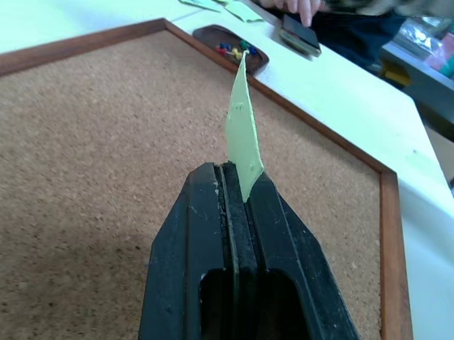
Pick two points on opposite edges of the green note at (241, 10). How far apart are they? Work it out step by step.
Physical size ≈ 5.9 cm
Endpoints: (230, 3), (256, 20)
Size in pixels = sqrt((256 - 230)^2 + (20 - 3)^2) = 31 px
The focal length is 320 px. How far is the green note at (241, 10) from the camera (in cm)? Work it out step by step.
Distance = focal length * physical size / size in pixels = 320 * 5.9 / 31 = 60.9 cm
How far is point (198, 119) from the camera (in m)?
0.255
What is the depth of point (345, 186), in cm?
27.5
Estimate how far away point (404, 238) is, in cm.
27.0
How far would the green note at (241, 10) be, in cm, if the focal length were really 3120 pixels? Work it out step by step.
Distance = focal length * physical size / size in pixels = 3120 * 5.9 / 31 = 593.8 cm
